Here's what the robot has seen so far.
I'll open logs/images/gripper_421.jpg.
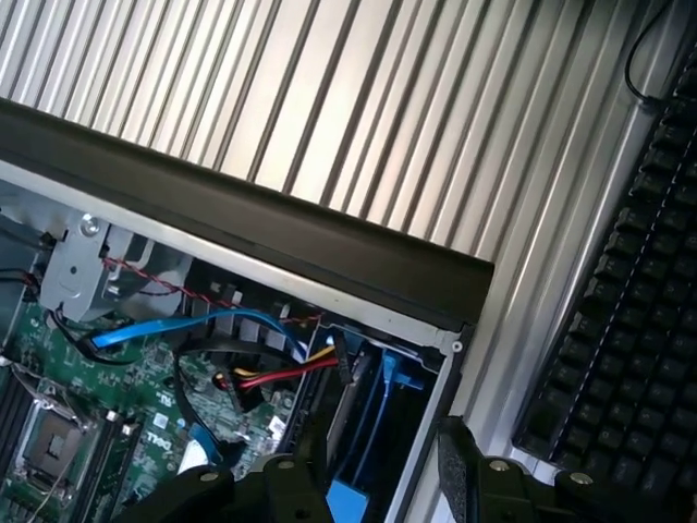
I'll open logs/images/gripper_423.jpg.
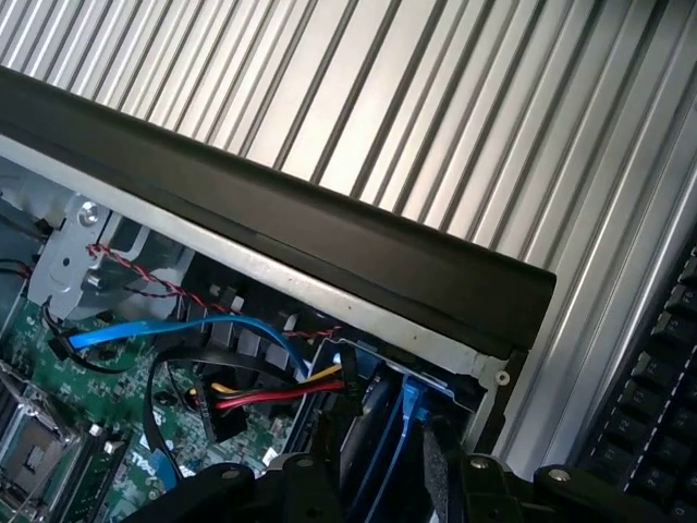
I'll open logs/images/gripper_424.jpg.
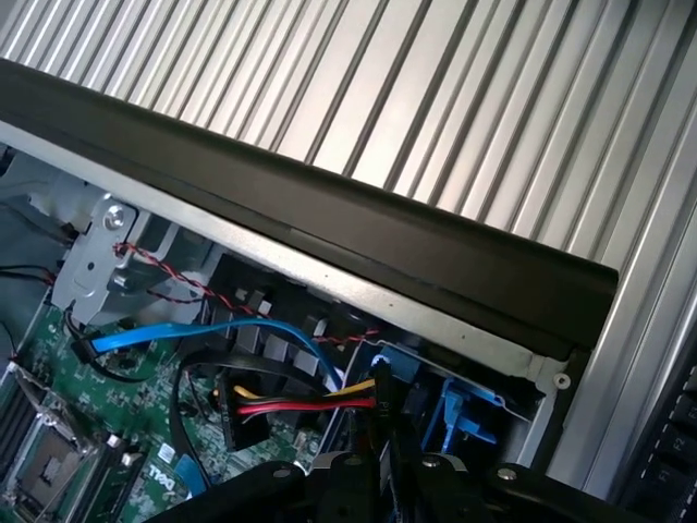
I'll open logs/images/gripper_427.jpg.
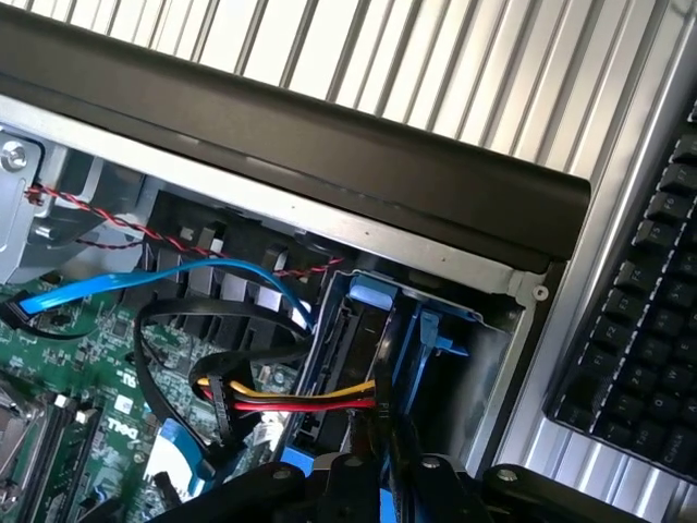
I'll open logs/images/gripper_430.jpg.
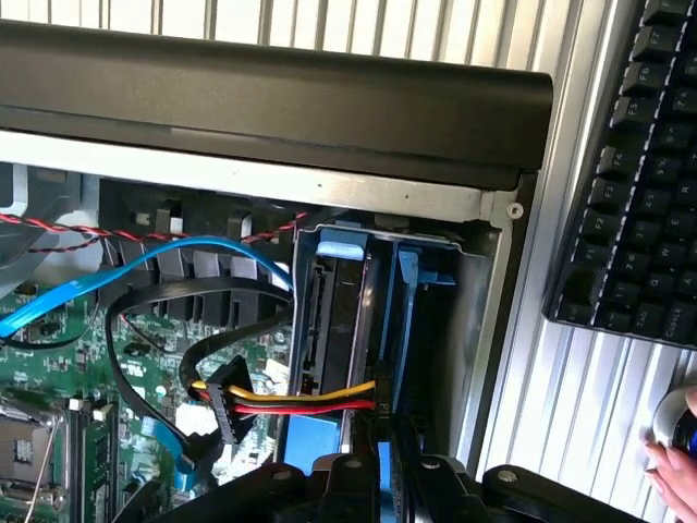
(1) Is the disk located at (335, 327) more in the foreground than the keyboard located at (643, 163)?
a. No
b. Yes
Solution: b
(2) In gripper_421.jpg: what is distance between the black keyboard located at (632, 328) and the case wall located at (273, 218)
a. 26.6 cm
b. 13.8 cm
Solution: a
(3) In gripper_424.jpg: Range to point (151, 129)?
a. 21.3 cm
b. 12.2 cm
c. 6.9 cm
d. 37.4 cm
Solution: a
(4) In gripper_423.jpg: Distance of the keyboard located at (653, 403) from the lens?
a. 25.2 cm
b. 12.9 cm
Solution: a
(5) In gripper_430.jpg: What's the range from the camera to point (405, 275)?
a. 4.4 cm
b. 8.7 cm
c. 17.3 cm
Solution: c
